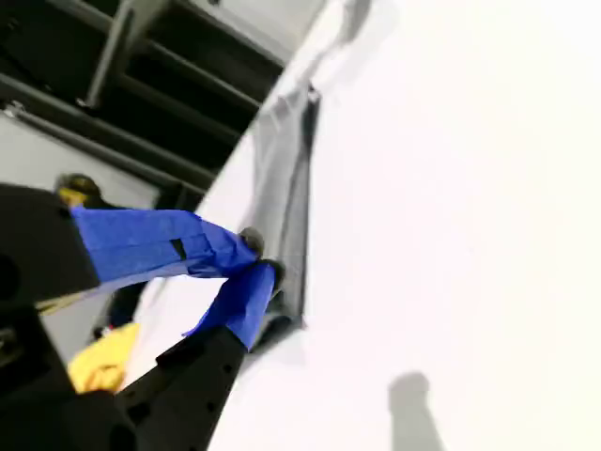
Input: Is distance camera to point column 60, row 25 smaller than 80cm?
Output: nope
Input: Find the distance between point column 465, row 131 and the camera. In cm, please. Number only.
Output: 21.6
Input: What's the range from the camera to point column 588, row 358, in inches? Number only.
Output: 4.7
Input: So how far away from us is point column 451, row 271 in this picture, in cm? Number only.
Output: 17.9
